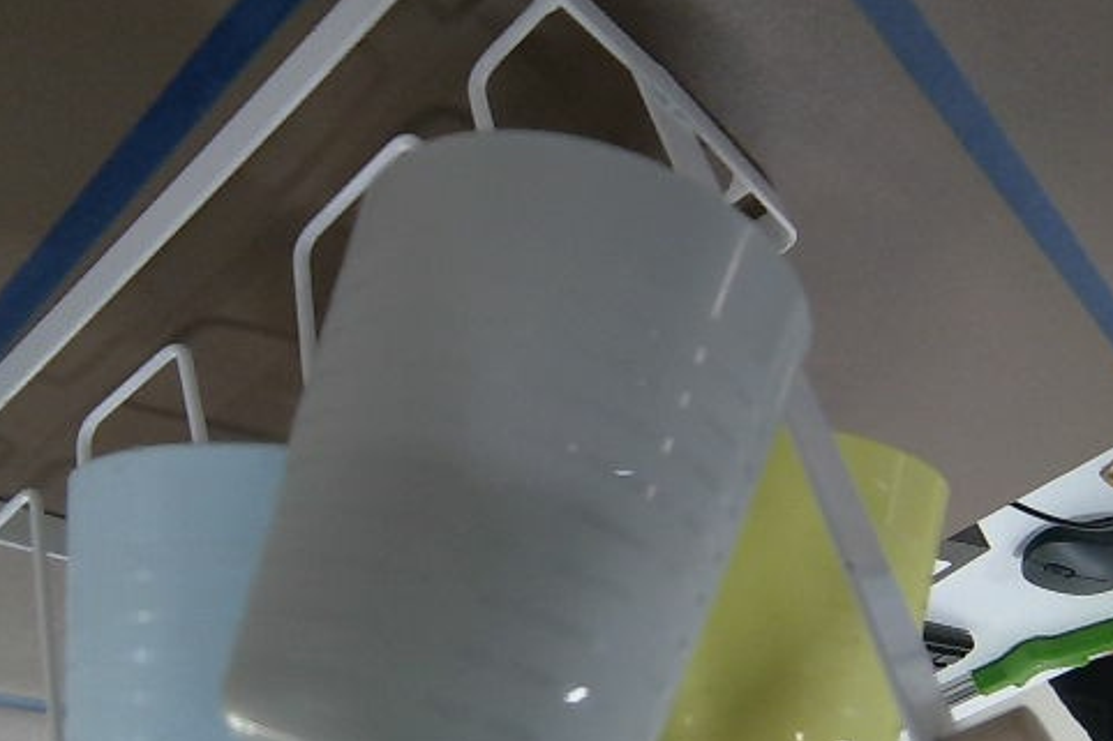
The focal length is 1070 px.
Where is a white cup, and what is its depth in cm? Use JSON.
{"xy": [562, 349], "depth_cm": 14.4}
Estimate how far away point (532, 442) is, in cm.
14.2
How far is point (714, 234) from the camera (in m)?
0.152
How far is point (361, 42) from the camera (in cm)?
22.4
